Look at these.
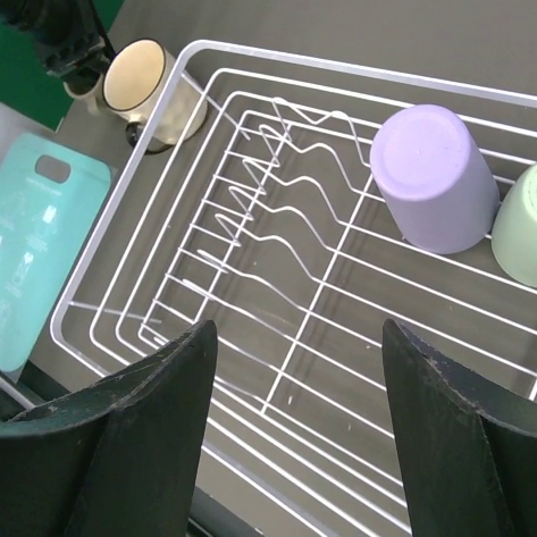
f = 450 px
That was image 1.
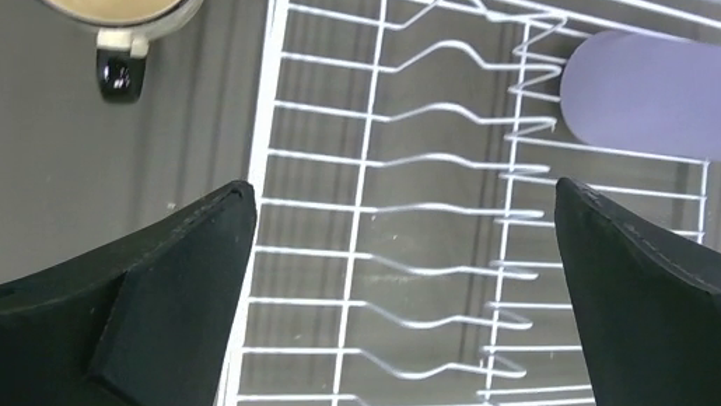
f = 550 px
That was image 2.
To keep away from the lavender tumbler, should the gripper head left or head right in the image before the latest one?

Left.

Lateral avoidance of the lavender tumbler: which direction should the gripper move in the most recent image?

Left.

